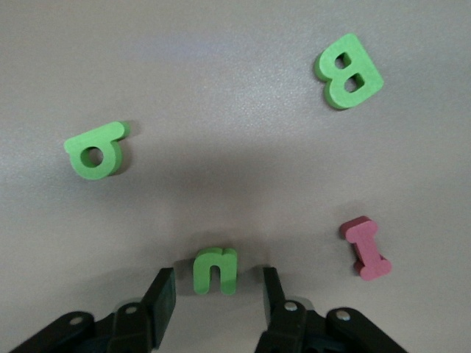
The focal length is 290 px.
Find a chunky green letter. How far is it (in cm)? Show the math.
Position in the image: (104, 137)
Edge pixels: (94, 129), (111, 173)
Apparent size = √((111 − 94)² + (173 − 129)²) = 47 px
True size ≈ 2.3 cm
Distance = focal length × true size ÷ apparent size = 290 × 2.3 ÷ 47 = 14.2 cm
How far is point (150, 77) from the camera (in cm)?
14.2
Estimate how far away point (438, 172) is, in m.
0.15
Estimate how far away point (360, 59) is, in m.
0.13
